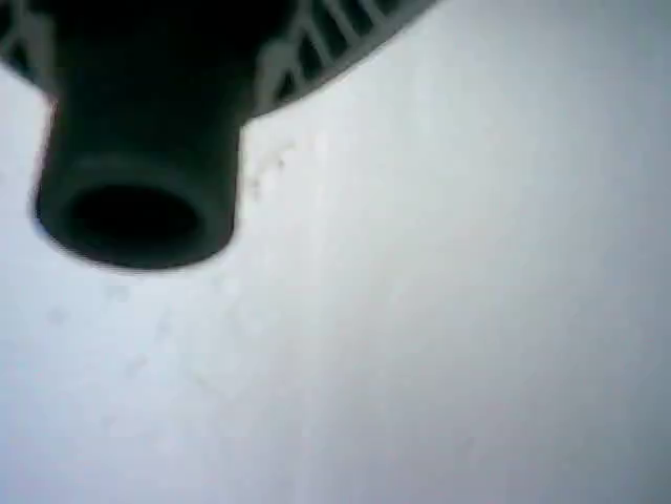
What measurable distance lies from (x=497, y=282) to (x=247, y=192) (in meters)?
0.136

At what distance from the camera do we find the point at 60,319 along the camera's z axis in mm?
231

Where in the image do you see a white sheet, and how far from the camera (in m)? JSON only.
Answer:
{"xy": [440, 314], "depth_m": 0.246}

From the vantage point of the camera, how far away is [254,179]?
0.236 metres

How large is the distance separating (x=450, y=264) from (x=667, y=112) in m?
0.141

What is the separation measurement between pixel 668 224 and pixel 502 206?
0.092 metres

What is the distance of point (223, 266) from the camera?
0.776ft

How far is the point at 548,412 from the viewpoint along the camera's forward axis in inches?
9.96

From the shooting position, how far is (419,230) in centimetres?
24.3

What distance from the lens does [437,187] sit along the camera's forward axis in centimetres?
24.3

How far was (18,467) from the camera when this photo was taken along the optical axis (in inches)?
9.16

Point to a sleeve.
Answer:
(135, 177)

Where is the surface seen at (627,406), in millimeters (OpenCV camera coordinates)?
(160, 87, 257)

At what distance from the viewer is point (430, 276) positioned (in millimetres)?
245

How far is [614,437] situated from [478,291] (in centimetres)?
11.1

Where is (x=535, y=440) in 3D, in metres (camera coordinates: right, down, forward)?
(0.109, 0.104, 0.253)
